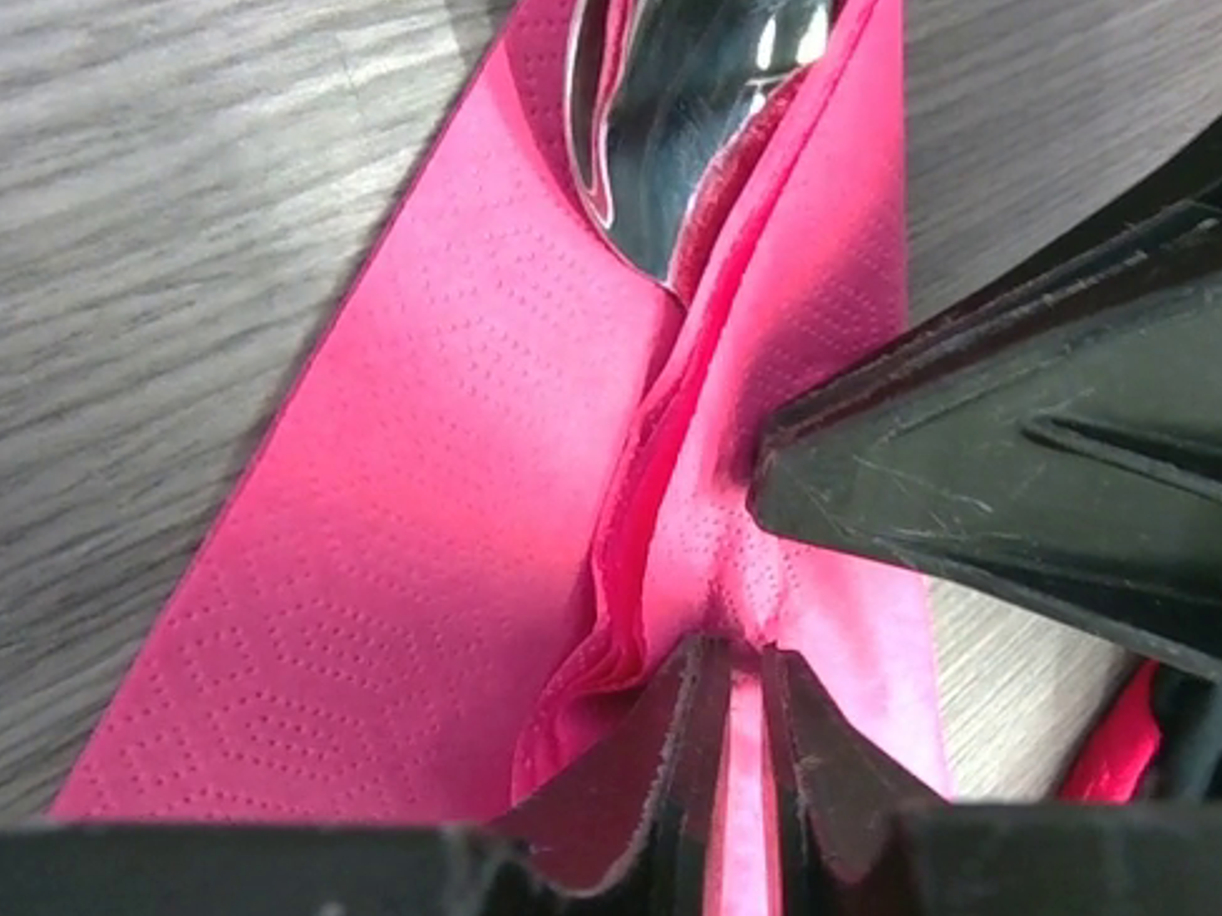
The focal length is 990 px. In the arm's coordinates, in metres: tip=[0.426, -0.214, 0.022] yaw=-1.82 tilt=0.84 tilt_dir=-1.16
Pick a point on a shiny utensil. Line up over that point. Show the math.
Shiny utensil: at (693, 21)
Where the gripper would land: (716, 648)
Offset right in the picture ≈ -0.009 m
Offset up in the picture ≈ 0.085 m
Picture right, in the arm's axes = (cos(yaw), sin(yaw)) = (cos(-1.82), sin(-1.82)) = (-0.247, -0.969)
Picture up, in the arm's axes = (-sin(yaw), cos(yaw)) = (0.969, -0.247)
Move = offset right × picture right + offset up × picture up = -0.009 × (-0.247, -0.969) + 0.085 × (0.969, -0.247) = (0.085, -0.012) m
Goal = tip + move = (0.426, -0.214) + (0.085, -0.012) = (0.511, -0.226) m
Length of the move = √(0.085² + (-0.012)²) = 0.086 m
Lined up before moving (within 0.02 m)? 0.086 ≥ 0.02, so no
